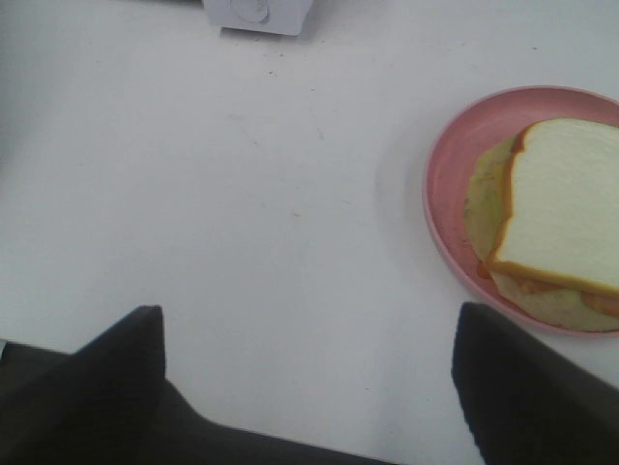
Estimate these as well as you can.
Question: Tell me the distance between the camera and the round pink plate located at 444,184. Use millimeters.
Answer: 402 millimeters.

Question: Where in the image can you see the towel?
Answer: Not found.

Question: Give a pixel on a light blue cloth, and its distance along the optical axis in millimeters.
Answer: Can't see any light blue cloth.

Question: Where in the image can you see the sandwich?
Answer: 566,203

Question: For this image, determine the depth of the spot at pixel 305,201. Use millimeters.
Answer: 410 millimeters.

